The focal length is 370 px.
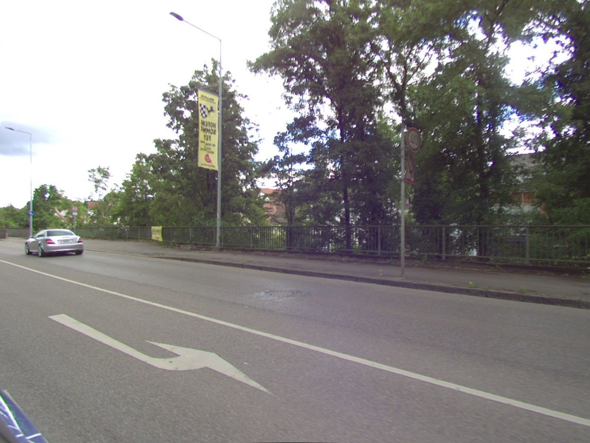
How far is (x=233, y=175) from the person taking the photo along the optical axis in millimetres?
21016

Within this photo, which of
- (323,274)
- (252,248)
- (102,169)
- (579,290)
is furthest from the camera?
(102,169)

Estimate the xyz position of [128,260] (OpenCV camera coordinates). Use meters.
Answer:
(-7.22, 1.64, 15.97)

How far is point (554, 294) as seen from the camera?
658cm

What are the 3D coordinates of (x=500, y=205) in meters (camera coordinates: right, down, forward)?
(6.31, -0.49, 11.29)

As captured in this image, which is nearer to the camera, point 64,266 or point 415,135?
point 415,135

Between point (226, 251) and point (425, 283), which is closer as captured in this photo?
point (425, 283)

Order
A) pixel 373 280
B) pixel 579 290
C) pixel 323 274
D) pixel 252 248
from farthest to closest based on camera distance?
pixel 252 248
pixel 323 274
pixel 373 280
pixel 579 290

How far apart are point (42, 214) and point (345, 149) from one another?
52.3 meters

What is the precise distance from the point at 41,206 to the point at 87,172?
14.1 m

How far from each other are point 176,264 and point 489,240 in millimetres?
10785

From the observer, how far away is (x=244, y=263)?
40.6 feet

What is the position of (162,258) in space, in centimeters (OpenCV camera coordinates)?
(-565, 154, 1564)

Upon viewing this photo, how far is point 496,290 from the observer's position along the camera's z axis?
710 cm

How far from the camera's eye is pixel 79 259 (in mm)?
16345

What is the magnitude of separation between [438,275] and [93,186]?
4315 centimetres

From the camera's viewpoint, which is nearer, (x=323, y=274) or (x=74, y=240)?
(x=323, y=274)

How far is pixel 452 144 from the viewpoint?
10198 mm

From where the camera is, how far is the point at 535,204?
44.1ft

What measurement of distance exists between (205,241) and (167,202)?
10717 millimetres

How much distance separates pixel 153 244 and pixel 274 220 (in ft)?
34.5

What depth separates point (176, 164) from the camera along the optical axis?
19642 millimetres

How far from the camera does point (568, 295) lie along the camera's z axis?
21.2ft
